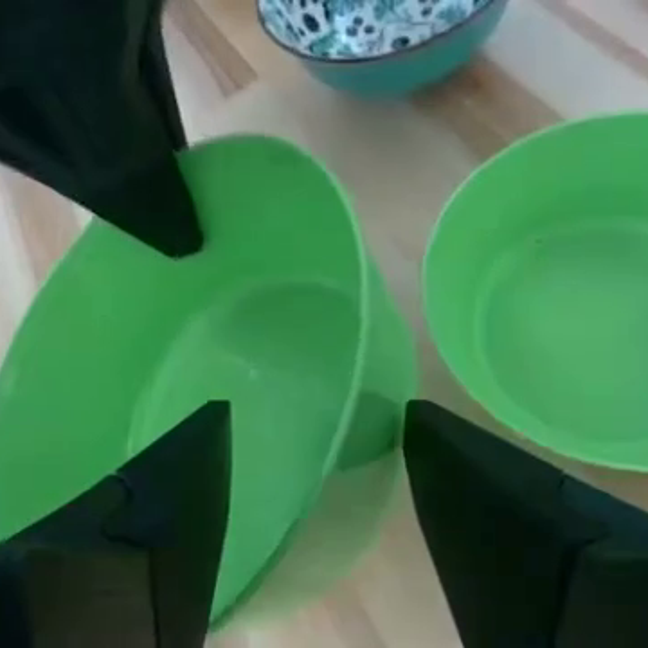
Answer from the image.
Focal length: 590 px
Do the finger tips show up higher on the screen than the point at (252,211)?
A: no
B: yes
A
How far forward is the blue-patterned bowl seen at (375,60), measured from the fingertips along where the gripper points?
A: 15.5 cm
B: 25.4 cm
A
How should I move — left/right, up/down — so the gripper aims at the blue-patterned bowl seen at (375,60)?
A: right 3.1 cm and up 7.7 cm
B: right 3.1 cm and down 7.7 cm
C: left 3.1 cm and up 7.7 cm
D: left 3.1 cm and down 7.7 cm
A
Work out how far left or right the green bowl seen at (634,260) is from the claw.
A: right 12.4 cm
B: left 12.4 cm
A
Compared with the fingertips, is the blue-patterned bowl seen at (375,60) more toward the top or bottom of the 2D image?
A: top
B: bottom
A
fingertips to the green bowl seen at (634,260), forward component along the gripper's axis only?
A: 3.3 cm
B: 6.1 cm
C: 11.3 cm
C
